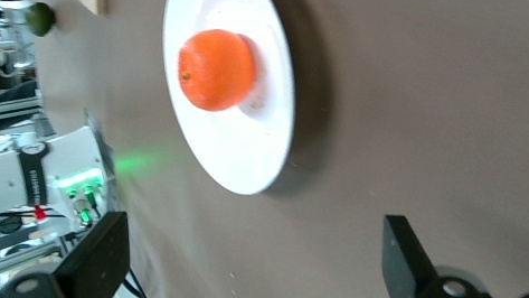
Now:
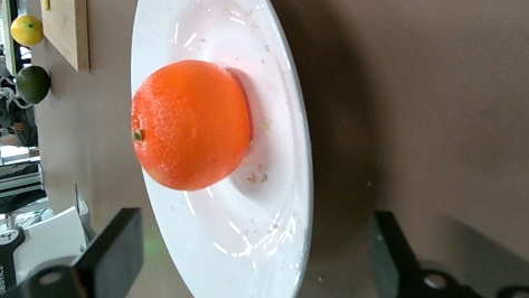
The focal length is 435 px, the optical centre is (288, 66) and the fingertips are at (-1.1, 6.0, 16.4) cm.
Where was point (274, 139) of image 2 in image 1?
[270, 82]
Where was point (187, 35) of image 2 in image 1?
[208, 8]
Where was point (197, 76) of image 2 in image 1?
[224, 42]
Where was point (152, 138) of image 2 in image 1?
[195, 79]
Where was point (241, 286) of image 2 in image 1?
[243, 168]
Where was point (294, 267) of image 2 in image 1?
[279, 157]
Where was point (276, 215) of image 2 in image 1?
[268, 128]
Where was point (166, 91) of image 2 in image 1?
[205, 50]
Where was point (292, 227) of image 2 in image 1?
[279, 135]
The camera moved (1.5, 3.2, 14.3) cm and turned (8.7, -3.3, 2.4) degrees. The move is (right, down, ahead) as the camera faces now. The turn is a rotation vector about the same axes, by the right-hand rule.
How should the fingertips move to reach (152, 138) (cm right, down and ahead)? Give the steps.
Same point in image 1: (195, 79)
Lens distortion: small
Without the rotation = (195, 79) rotated by (-8.7, 3.3, -2.4) degrees = (222, 149)
Shift in x = 222 - 152 = 70 px
Pixels from centre = 222 - 288 = -66 px
Depth = (focal length * move right - pixels from centre * move ahead) / shift = (435 * 1.5 - (-66) * 14.3) / 70 = (652.5 - (-943.8)) / 70 = 1596.3 / 70 = 22.8 cm
Right of the camera = (x - centre x) * depth / focal length = (152 - 288) * 22.8 / 435 = -7.1 cm
Down from the camera = (y - centre y) * depth / focal length = (138 - 66) * 22.8 / 435 = 3.8 cm
From the fingertips = (right, down, depth) - fingertips = (-7.1, 3.8, 22.8) - (-1.1, 6.0, 16.4) = (-6.0, -2.2, 6.4) cm
Is that point where the fingertips would close? no
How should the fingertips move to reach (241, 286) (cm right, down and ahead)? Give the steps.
Same point in image 1: (243, 168)
Lens distortion: too large to triangulate
Depth: about 24.3 cm
Right of the camera = (x - centre x) * depth / focal length = (241 - 288) * 24.3 / 435 = -2.6 cm
Down from the camera = (y - centre y) * depth / focal length = (286 - 66) * 24.3 / 435 = 12.3 cm
From the fingertips = (right, down, depth) - fingertips = (-2.6, 12.3, 24.3) - (-1.1, 6.0, 16.4) = (-1.5, 6.3, 7.9) cm
Is that point where the fingertips would close? no
